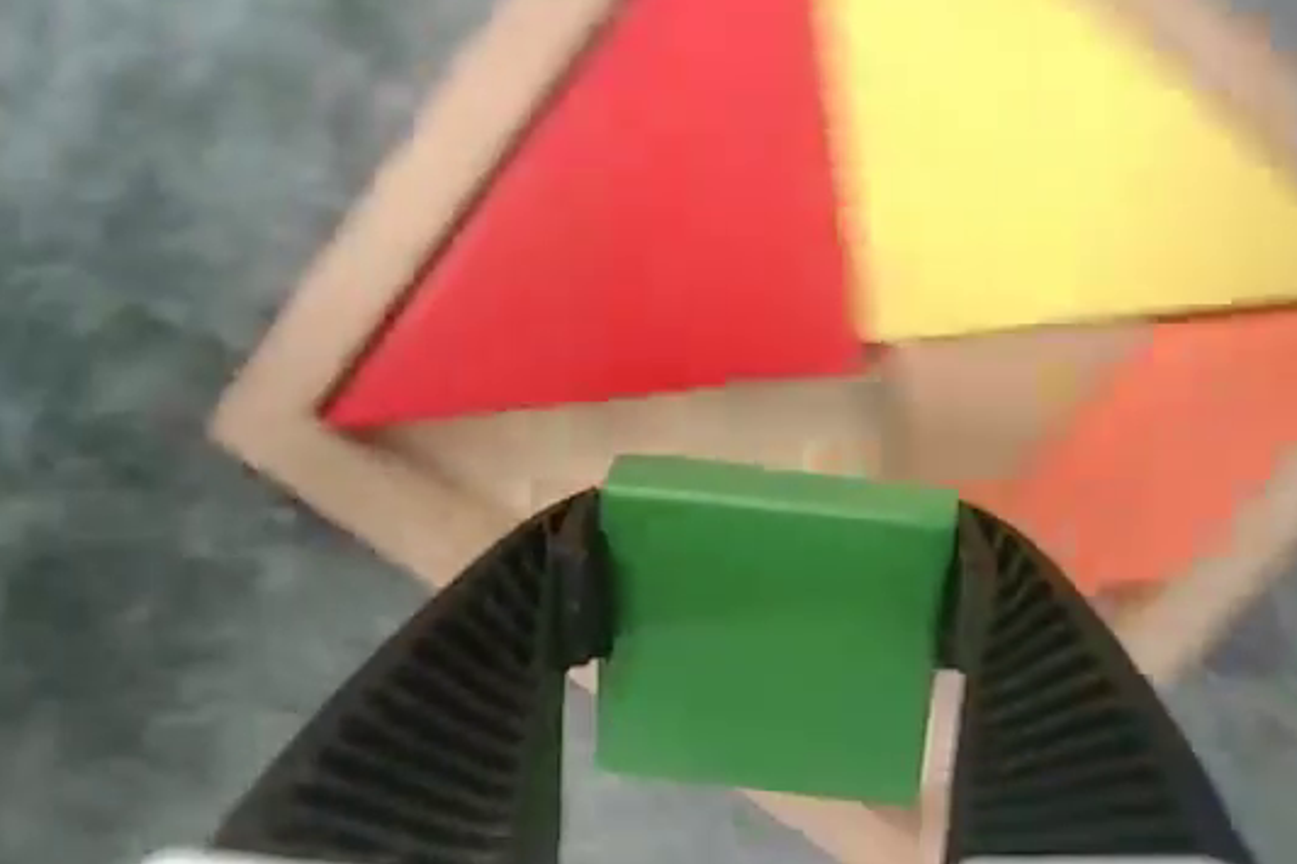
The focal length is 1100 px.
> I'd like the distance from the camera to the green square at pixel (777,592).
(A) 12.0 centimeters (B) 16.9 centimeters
A
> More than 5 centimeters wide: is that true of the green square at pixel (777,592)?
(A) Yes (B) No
B
